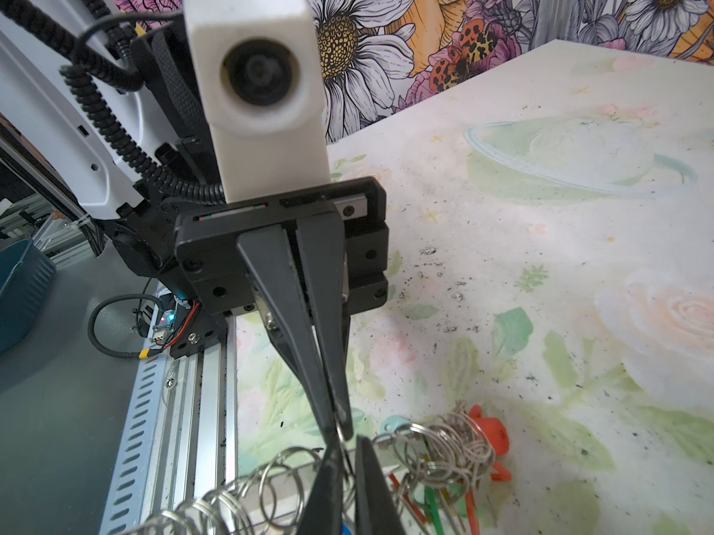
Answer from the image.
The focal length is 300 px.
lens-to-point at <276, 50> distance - 0.09 metres.
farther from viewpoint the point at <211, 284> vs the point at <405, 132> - The point at <405, 132>.
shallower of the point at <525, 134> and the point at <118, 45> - The point at <118, 45>.
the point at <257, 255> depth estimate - 0.12 metres.
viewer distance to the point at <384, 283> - 0.17 metres.
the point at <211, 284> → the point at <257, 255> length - 0.04 metres.
